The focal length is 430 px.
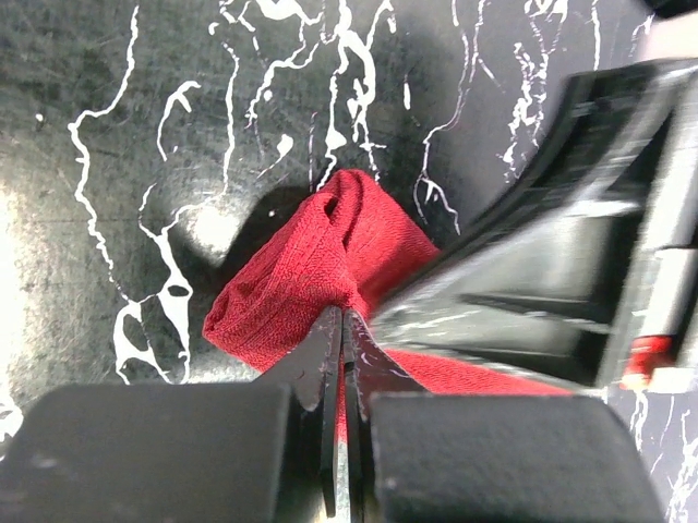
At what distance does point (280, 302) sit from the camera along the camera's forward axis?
14.4 centimetres

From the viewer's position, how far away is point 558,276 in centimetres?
13.7

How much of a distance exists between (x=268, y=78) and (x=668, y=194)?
0.131m

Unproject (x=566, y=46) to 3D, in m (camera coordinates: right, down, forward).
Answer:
(0.114, -0.116, 0.221)

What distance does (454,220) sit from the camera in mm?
204

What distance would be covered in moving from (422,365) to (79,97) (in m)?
0.154

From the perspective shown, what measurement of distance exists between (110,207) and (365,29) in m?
0.116

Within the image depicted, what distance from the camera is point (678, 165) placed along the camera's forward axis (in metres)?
0.111

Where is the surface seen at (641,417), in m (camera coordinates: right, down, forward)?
(0.225, 0.118, 0.325)

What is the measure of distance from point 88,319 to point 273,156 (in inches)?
3.30

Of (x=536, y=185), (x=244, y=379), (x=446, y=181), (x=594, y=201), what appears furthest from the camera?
(x=446, y=181)

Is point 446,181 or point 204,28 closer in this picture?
point 204,28

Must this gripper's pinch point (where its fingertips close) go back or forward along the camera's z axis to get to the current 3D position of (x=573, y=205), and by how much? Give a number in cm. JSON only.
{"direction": "back", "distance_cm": 2.7}

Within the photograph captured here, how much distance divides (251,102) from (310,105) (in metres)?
0.023

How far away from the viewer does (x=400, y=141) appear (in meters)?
0.183

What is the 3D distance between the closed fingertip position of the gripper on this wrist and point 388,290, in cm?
2.4

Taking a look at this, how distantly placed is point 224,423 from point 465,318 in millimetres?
123

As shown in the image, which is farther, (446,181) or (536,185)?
(446,181)

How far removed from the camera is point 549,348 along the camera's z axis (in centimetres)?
14.6

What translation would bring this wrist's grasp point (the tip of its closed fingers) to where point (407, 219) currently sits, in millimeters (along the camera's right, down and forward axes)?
(24, -38, 20)

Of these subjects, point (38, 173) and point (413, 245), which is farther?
point (413, 245)

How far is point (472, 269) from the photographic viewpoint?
0.140 m

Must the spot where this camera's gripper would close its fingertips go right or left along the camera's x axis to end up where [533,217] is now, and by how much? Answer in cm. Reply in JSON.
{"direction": "right", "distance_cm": 5.9}

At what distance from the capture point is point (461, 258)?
0.144 m

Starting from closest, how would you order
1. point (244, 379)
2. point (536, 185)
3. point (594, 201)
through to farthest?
point (594, 201)
point (536, 185)
point (244, 379)

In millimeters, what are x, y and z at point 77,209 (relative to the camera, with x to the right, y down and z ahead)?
(-85, -17, 131)

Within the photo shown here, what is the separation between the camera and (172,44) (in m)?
0.136
